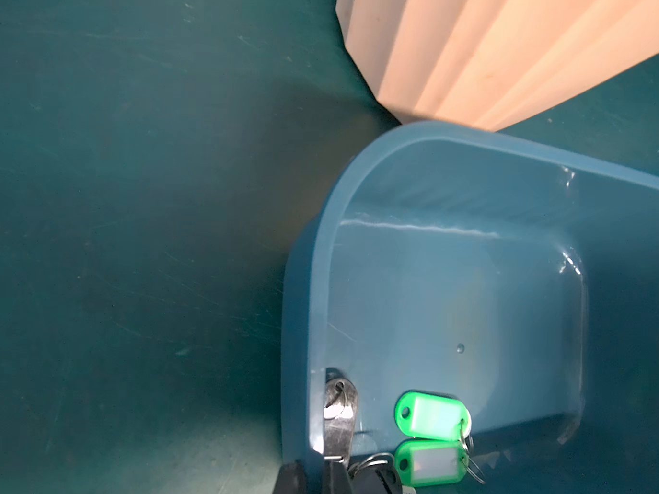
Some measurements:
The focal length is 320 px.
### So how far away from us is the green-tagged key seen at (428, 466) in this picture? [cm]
16.7 cm.

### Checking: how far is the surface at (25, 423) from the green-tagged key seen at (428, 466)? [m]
0.183 m.

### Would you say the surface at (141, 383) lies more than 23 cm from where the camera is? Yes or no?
No.

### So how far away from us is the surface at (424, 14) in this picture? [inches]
5.8 in.

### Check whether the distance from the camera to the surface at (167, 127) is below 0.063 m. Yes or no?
No.

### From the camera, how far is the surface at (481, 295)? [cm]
21.1 cm.

